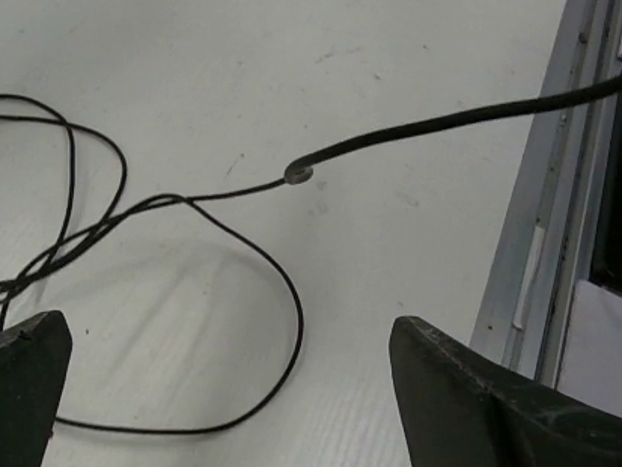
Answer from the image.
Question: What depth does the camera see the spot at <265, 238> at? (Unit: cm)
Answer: around 31.7 centimeters

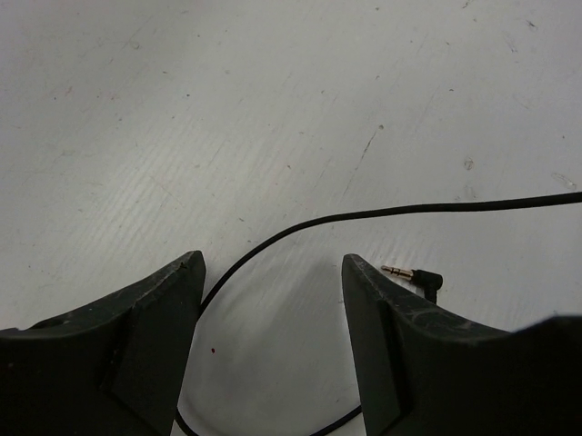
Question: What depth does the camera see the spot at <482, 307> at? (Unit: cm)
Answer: around 16.5 centimeters

